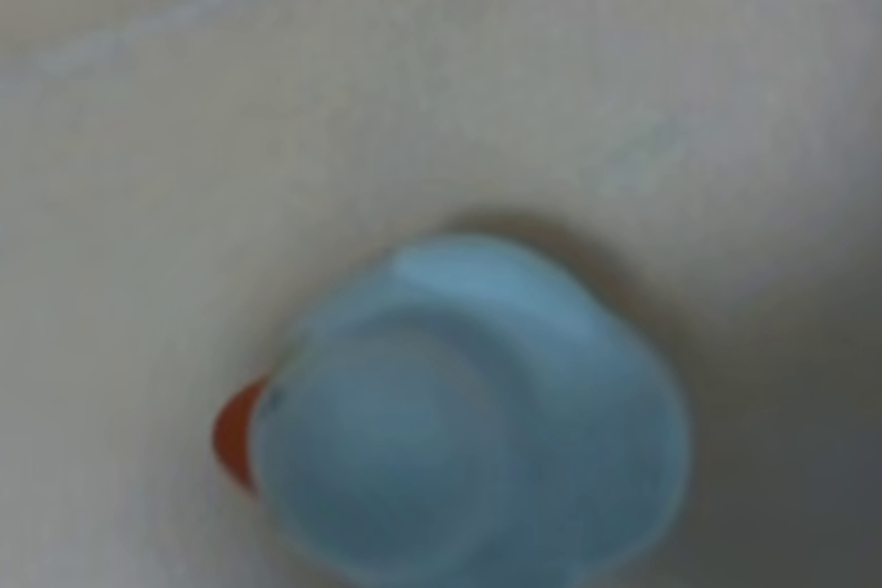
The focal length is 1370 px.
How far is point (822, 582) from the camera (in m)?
0.197
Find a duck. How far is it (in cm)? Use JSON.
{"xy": [469, 428], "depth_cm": 17.5}
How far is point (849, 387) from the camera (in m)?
0.196
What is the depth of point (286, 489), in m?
0.172
